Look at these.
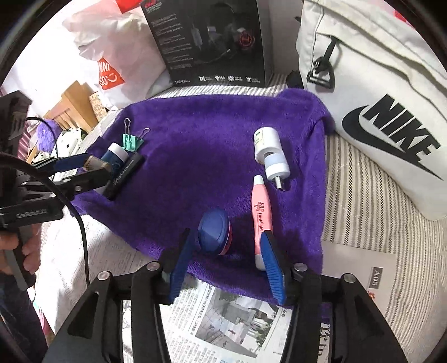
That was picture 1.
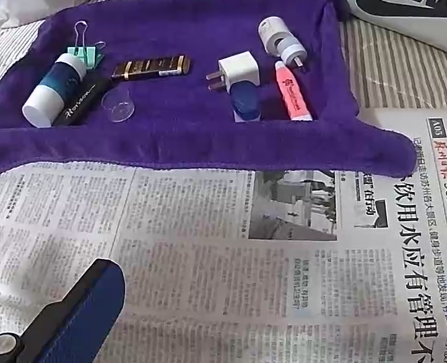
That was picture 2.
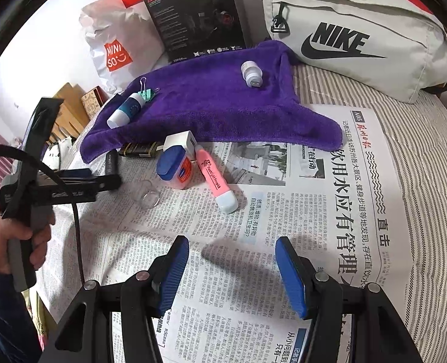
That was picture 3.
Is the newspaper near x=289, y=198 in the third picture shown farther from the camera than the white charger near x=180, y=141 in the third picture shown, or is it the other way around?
Seen from the camera, of the newspaper near x=289, y=198 in the third picture shown and the white charger near x=180, y=141 in the third picture shown the further one is the white charger.
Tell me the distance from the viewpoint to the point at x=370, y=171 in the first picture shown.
From the lens, the point at x=370, y=171 in the first picture shown is about 159 mm away.
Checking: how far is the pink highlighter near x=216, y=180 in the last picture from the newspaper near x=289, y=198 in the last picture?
The distance from the pink highlighter near x=216, y=180 in the last picture to the newspaper near x=289, y=198 in the last picture is 65 mm.
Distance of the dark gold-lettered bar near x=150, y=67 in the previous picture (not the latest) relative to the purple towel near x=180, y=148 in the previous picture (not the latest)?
The distance from the purple towel near x=180, y=148 in the previous picture (not the latest) to the dark gold-lettered bar near x=150, y=67 in the previous picture (not the latest) is 122 mm.
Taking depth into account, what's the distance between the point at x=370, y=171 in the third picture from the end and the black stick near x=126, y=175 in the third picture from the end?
The distance separating the point at x=370, y=171 in the third picture from the end and the black stick near x=126, y=175 in the third picture from the end is roughly 321 mm.
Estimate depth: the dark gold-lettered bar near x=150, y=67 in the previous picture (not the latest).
In camera coordinates, the dark gold-lettered bar near x=150, y=67 in the previous picture (not the latest) has a depth of 358 mm.
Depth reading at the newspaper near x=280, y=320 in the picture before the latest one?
From where the picture was taken, the newspaper near x=280, y=320 in the picture before the latest one is about 220 mm away.
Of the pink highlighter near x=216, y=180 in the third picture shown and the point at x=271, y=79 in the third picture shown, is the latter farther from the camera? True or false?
True
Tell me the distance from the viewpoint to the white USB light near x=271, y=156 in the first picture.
The photo places the white USB light near x=271, y=156 in the first picture at a depth of 159 mm.
